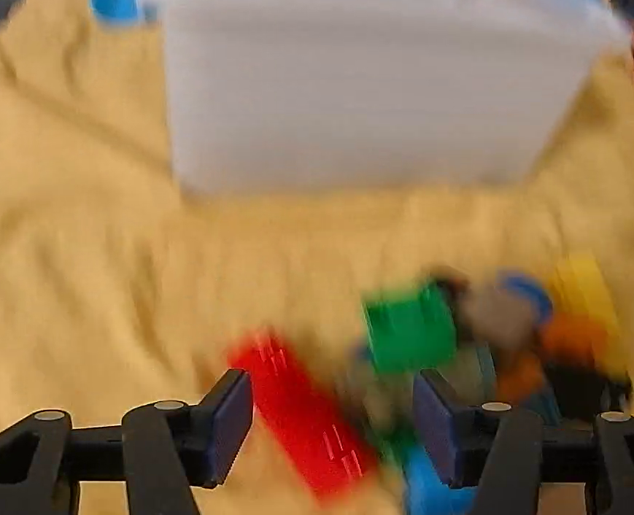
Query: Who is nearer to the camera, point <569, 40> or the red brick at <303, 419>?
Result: The red brick at <303, 419> is closest.
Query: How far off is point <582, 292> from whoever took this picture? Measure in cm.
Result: 25.2 centimeters or so.
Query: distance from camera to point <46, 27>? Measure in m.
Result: 0.360 meters, roughly.
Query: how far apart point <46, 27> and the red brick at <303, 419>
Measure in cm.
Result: My estimate is 35.7 centimeters.
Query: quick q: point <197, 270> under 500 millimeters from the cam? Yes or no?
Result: yes
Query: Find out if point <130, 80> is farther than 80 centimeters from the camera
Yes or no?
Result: no
